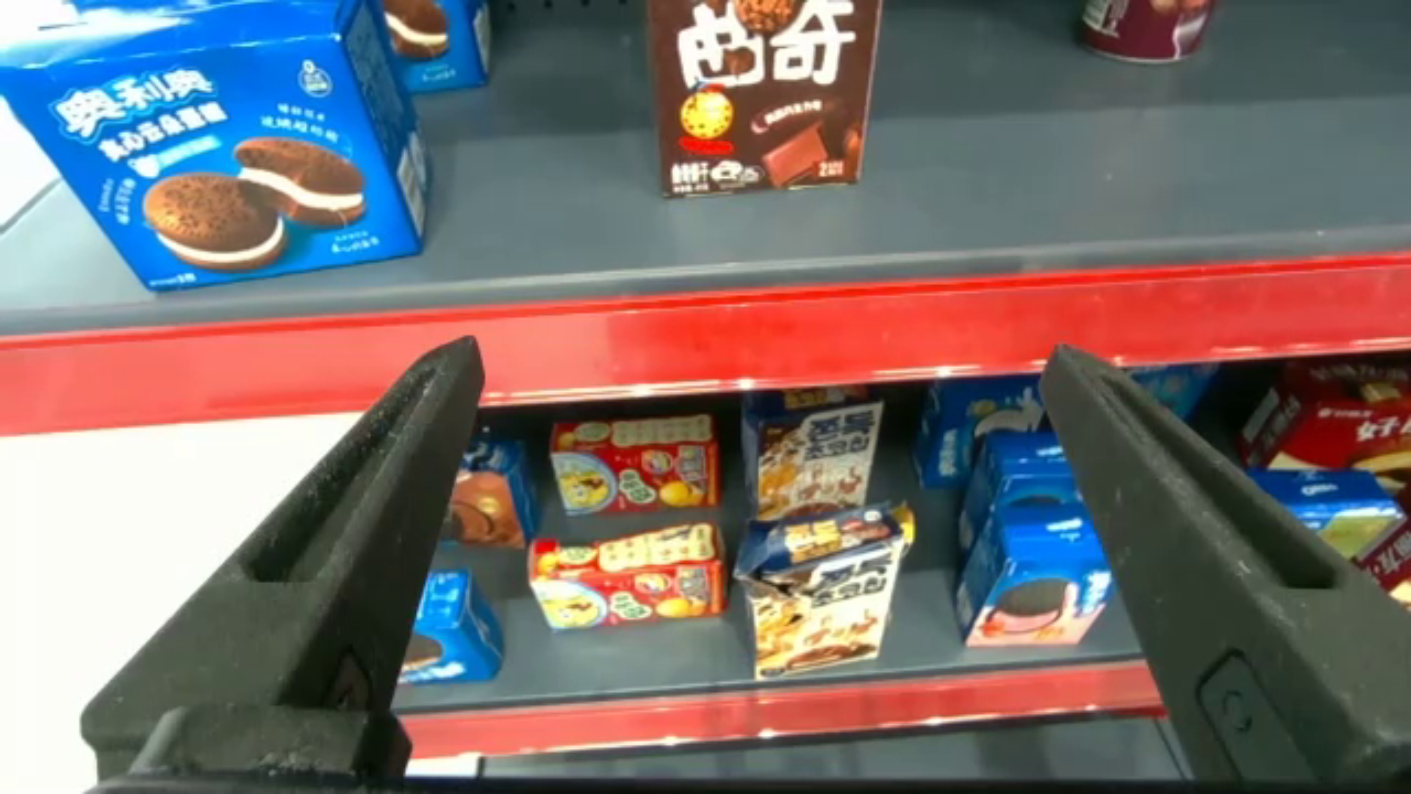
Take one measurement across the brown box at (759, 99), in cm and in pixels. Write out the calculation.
True size: about 8.8 cm
Edge pixels: (655, 99), (869, 99)
Apparent size = 869 - 655 = 214 px
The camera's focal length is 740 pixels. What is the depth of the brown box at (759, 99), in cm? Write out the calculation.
Depth = focal length * true size / apparent size = 740 * 8.8 / 214 = 30.4 cm
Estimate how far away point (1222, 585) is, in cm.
8.3
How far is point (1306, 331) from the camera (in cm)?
30.0
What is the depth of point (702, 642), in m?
0.63
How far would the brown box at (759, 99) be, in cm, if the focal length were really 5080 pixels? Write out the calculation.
Depth = focal length * true size / apparent size = 5080 * 8.8 / 214 = 208.9 cm
